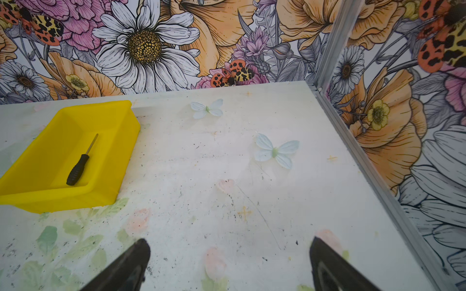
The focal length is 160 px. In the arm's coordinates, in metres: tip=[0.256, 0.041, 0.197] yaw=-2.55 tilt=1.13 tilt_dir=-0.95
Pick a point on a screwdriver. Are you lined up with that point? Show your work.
Screwdriver: pixel (79, 166)
Where the gripper would land, going straight down: (235, 272)
Offset right in the picture ≈ -0.347 m
Offset up in the picture ≈ 0.188 m
Picture right, in the arm's axes = (cos(yaw), sin(yaw)) = (cos(-2.55), sin(-2.55)) = (-0.830, -0.558)
Picture up, in the arm's axes = (-sin(yaw), cos(yaw)) = (0.558, -0.830)
Move = offset right * picture right + offset up * picture up = -0.347 * (-0.830, -0.558) + 0.188 * (0.558, -0.830) = (0.393, 0.038) m
Goal = tip + move = (0.256, 0.041) + (0.393, 0.038) = (0.649, 0.079) m
Distance to move = sqrt(0.393^2 + 0.038^2) = 0.395 m
Lined up (within 0.02 m)? 0.395 >= 0.02, so no
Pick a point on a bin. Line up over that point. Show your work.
Bin: pixel (63, 199)
Where the gripper would land, going straight down: (235, 272)
Offset right in the picture ≈ -0.278 m
Offset up in the picture ≈ 0.092 m
Picture right, in the arm's axes = (cos(yaw), sin(yaw)) = (cos(-2.55), sin(-2.55)) = (-0.830, -0.558)
Picture up, in the arm's axes = (-sin(yaw), cos(yaw)) = (0.558, -0.830)
Move = offset right * picture right + offset up * picture up = -0.278 * (-0.830, -0.558) + 0.092 * (0.558, -0.830) = (0.282, 0.079) m
Goal = tip + move = (0.256, 0.041) + (0.282, 0.079) = (0.538, 0.120) m
Distance to move = sqrt(0.282^2 + 0.079^2) = 0.293 m
Lined up to begin with (within 0.02 m)? 0.293 >= 0.02, so no
